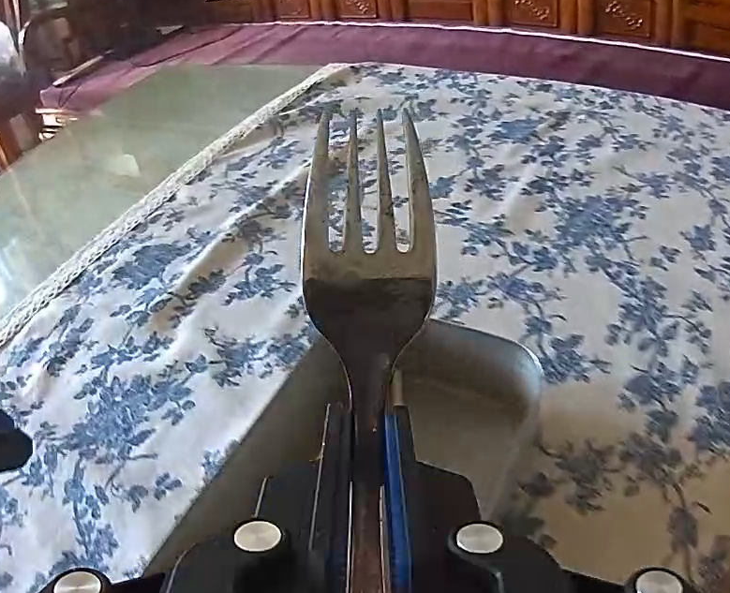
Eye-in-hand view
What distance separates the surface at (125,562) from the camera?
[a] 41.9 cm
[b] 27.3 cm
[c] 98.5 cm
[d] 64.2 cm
[b] 27.3 cm
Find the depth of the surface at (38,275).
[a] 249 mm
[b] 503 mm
[b] 503 mm
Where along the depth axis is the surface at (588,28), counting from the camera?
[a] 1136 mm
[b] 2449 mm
[a] 1136 mm
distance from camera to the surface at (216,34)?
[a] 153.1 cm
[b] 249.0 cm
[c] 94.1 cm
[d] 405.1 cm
[a] 153.1 cm
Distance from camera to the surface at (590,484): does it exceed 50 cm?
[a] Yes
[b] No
[b] No
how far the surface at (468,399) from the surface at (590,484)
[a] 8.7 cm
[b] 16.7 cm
[a] 8.7 cm
